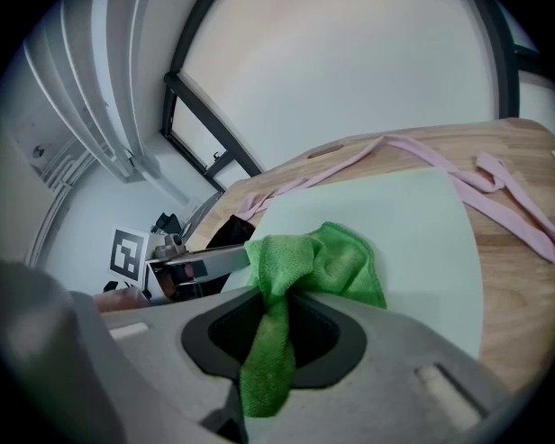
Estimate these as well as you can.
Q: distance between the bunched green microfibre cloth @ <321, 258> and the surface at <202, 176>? 202.3 cm.
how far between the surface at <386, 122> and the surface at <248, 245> 80.4 cm.
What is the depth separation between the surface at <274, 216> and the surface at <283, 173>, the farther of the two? 24.5 cm.
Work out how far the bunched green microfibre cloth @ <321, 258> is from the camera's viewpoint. 8.4 cm.
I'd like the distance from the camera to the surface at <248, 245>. 9.8 cm.
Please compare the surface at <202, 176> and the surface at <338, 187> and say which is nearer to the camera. The surface at <338, 187>.
